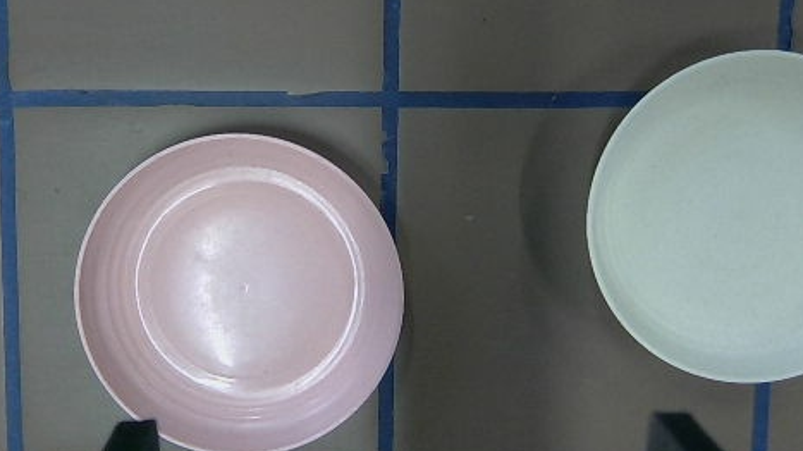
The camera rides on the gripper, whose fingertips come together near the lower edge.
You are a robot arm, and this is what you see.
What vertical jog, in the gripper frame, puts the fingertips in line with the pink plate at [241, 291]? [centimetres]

In gripper coordinates, the vertical correction needed to align with the pink plate at [241, 291] is 7.6 centimetres down.

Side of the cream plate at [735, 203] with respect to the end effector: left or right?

For the cream plate at [735, 203], it's right.

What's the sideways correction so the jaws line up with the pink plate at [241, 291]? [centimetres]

Roughly 7.7 centimetres left for the pink plate at [241, 291].

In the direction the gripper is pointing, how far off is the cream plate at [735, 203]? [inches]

About 13.4 inches along the axis.

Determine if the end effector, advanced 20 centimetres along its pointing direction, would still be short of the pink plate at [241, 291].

Yes.

